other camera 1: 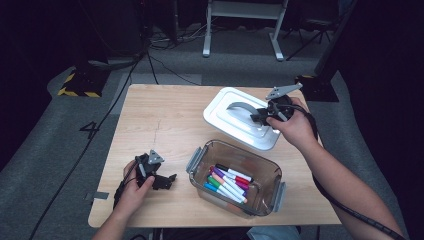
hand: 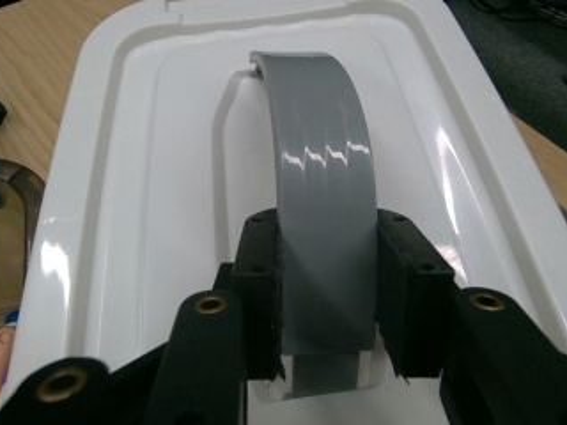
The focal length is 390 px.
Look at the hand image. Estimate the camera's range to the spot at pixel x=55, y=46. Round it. It's about 0.4 metres away.
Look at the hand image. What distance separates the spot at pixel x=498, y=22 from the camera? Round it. Estimated at 1.5 metres.
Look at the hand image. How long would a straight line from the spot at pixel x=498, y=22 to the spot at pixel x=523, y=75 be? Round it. I get 0.3 metres.
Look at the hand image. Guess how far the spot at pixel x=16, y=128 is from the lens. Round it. About 0.3 metres from the camera.
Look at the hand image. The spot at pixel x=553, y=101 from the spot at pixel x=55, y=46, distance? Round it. 1.5 metres
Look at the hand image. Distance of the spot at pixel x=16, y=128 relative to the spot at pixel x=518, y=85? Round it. Close to 1.5 metres.
